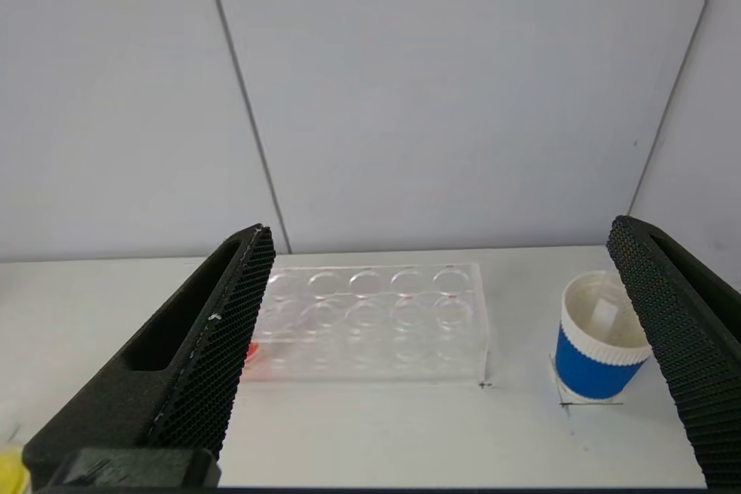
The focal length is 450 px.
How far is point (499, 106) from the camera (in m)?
0.422
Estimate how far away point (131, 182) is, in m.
0.471
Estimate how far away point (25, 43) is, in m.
0.376
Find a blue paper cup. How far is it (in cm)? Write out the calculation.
Position in the image: (600, 359)
Endpoints: (568, 283), (619, 392)
Apparent span = √((619 - 568)² + (392 - 283)²) = 120 px
Real span ≈ 9.4 cm
Distance from the camera = focal length × real span / apparent span = 450 × 9.4 / 120 = 35.2 cm
